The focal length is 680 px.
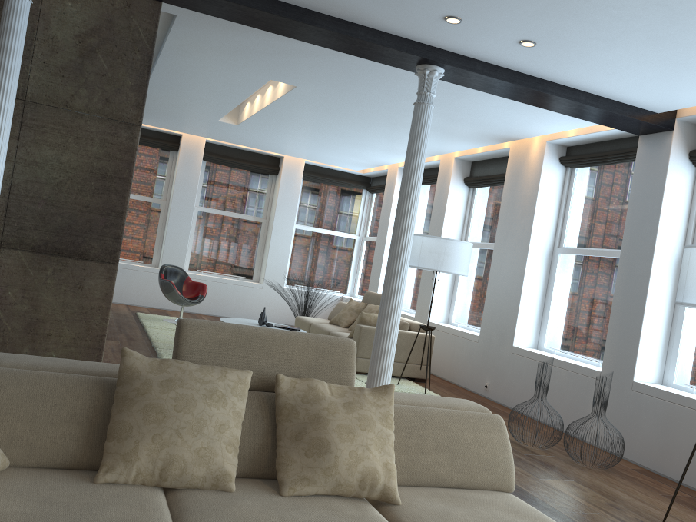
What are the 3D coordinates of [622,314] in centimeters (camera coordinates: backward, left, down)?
(-624, -249, 49)

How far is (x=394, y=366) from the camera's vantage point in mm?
8174

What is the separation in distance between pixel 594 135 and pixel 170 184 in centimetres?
737

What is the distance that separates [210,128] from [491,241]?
461 cm

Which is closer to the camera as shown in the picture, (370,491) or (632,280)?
(370,491)

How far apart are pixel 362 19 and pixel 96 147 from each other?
2082mm

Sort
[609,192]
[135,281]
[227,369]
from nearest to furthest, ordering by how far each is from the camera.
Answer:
1. [227,369]
2. [609,192]
3. [135,281]

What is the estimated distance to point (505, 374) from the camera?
7.72 metres

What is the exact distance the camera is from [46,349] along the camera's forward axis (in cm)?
468

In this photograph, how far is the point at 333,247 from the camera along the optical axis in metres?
13.0

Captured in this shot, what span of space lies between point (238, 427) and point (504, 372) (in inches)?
223

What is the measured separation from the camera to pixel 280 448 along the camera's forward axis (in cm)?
261

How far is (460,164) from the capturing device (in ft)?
31.6

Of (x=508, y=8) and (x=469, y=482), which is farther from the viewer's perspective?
(x=508, y=8)

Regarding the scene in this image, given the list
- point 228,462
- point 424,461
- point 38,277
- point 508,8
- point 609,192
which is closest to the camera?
point 228,462

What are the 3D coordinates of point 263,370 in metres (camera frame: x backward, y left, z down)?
(-2.81, 0.35, 0.45)

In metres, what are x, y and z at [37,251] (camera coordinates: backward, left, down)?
(-4.63, 2.14, -0.07)

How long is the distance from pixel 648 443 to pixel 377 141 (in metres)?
5.17

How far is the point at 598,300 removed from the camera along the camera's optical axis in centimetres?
703

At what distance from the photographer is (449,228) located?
9635 mm

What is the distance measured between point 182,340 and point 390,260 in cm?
281

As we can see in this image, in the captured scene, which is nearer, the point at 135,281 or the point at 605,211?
the point at 605,211

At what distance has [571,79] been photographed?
5410mm
